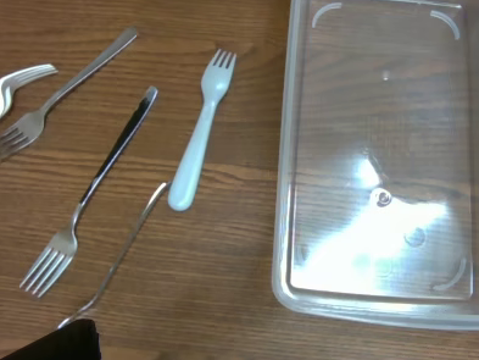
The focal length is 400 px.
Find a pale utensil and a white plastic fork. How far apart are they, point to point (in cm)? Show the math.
Pale utensil: at (17, 78), depth ≈ 35.9 cm
White plastic fork: at (215, 82), depth ≈ 36.7 cm
Gap across the image ≈ 18.0 cm
Depth gap = 36.7 - 35.9 = 0.8 cm
Total distance = √(gap across the image² + depth gap²) = √(18.0² + 0.8²) = 18.0 cm
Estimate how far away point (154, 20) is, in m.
0.386
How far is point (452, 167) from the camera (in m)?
0.363
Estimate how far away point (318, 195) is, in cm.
35.3
